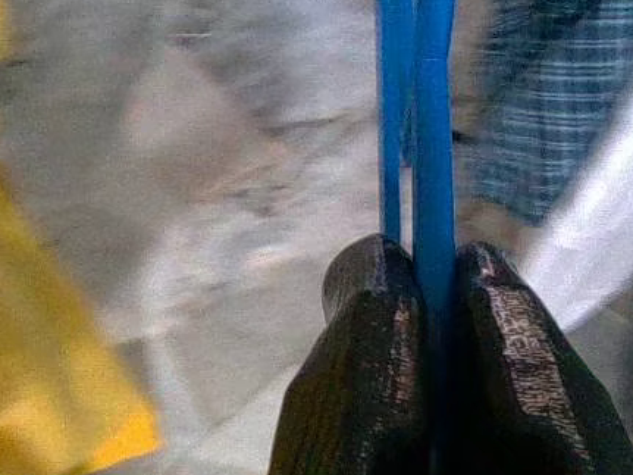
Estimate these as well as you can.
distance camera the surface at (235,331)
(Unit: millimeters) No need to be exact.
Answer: ~855mm.
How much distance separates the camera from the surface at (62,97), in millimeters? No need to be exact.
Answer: ~986mm.
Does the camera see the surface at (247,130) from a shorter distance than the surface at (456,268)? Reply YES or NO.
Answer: NO.
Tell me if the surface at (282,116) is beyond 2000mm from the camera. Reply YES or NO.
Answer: NO.
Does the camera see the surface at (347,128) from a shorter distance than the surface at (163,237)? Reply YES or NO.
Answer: NO.
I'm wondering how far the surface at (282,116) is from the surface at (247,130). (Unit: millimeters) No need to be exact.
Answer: ~72mm.
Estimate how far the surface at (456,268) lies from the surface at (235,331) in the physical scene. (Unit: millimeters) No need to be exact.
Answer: ~794mm.
